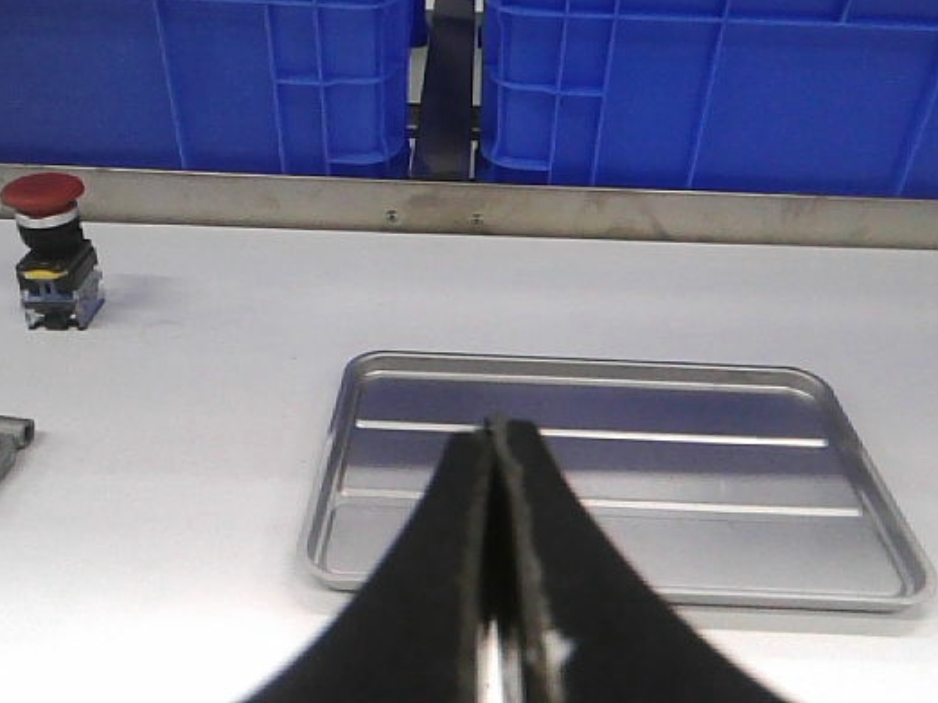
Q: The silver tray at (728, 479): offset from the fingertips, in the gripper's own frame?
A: It's 10.4 cm right, 15.6 cm down and 22.8 cm forward in the gripper's frame.
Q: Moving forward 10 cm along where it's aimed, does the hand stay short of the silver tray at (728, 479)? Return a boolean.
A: True
